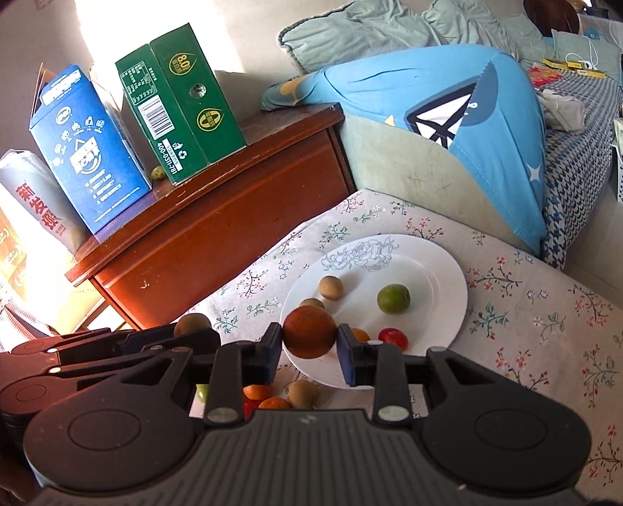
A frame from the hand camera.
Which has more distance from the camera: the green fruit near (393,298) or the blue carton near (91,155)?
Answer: the blue carton
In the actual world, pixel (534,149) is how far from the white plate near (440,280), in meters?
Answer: 0.171 m
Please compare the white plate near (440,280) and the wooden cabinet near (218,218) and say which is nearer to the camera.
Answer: the white plate
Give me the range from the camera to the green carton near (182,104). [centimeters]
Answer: 30.1 cm
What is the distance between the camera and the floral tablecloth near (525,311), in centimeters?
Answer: 21.3 cm
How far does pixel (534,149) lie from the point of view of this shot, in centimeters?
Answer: 19.8 cm
